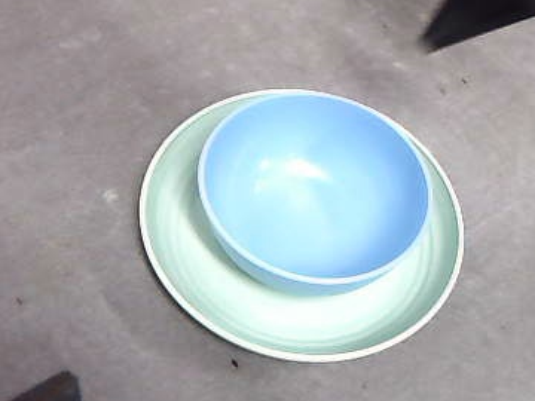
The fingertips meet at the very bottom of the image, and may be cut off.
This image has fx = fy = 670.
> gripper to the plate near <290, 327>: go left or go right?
left
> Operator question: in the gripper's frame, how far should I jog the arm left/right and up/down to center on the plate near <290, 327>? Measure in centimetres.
left: 2.5, down: 12.1
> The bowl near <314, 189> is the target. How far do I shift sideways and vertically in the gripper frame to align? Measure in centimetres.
left: 1.3, down: 6.3
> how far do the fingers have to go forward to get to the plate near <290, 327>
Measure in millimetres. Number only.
239
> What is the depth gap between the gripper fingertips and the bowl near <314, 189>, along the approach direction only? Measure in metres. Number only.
0.322
